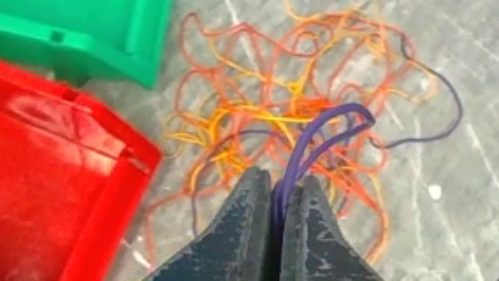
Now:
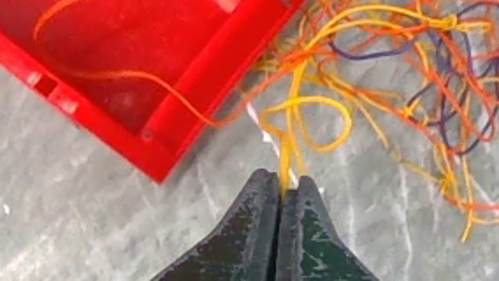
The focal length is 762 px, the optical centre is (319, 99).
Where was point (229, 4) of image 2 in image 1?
[104, 172]
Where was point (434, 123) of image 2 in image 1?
hidden
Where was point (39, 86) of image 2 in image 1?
out of view
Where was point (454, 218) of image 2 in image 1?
out of view
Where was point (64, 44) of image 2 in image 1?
out of view
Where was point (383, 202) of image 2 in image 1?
out of view
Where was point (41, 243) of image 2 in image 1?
out of view
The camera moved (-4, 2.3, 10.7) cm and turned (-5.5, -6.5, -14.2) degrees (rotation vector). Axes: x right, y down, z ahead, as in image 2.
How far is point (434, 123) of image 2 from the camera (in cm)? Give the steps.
Same point in image 1: hidden, so can't triangulate
Depth by eye: about 40.2 cm
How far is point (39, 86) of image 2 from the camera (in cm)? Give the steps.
Same point in image 1: out of view, so can't triangulate
Depth by eye: about 29.6 cm
